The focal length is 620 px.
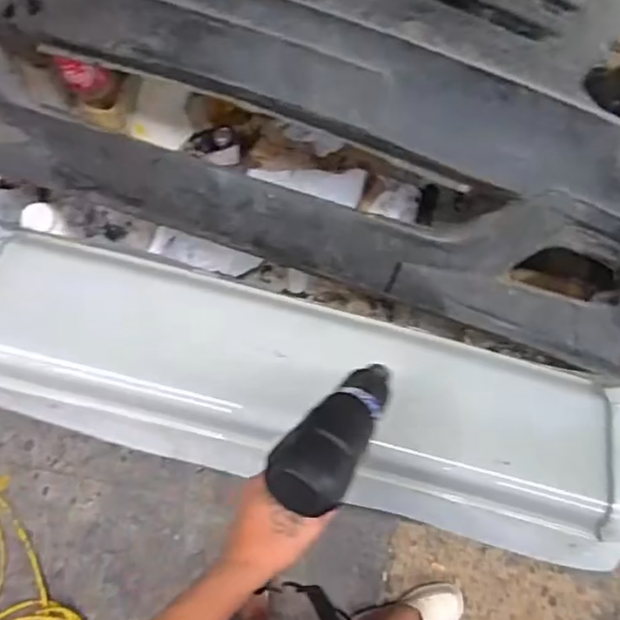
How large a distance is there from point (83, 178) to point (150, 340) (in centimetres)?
42.5

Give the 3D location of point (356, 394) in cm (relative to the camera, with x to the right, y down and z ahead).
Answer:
(4.6, 8.8, 61.2)

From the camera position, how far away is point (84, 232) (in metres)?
1.56

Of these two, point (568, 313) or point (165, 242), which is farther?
point (165, 242)

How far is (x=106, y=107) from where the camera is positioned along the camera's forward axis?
1.56m

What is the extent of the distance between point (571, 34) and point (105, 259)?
98.0 cm

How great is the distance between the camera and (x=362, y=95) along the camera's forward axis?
1129 millimetres

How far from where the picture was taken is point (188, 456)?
2.886ft

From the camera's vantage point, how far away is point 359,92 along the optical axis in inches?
44.43

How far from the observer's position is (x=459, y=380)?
93.2 centimetres

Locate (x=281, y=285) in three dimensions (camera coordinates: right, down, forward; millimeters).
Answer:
(-70, -47, 1538)

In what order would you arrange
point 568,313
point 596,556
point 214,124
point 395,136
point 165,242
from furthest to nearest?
point 214,124, point 165,242, point 568,313, point 395,136, point 596,556

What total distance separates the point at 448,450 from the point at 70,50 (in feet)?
3.12

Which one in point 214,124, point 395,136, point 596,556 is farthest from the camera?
point 214,124

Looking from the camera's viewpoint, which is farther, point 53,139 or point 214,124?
point 214,124

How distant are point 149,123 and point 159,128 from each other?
0.03 meters

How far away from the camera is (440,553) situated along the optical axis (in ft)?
4.60

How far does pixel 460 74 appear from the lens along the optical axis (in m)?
1.20

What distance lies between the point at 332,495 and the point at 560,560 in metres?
0.55

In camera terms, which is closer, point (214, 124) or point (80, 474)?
point (80, 474)

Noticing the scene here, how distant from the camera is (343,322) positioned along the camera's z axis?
944mm

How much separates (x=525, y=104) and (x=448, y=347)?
53.4 centimetres

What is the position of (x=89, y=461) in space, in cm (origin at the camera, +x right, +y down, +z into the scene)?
(-50.8, 35.7, 138.2)
